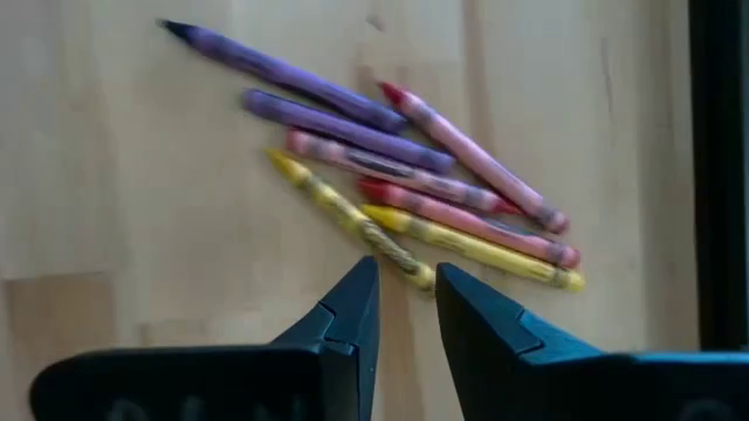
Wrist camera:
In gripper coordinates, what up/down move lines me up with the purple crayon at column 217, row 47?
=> Up by 63 mm.
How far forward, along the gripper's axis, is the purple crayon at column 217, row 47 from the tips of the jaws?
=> 53 mm.
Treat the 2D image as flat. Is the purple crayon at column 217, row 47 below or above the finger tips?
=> Above.
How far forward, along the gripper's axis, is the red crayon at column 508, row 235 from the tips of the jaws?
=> 40 mm.
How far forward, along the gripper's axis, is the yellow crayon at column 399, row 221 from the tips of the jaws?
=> 38 mm.
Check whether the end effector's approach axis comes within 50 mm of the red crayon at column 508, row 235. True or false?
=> True.
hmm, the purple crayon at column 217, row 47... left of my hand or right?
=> Left.
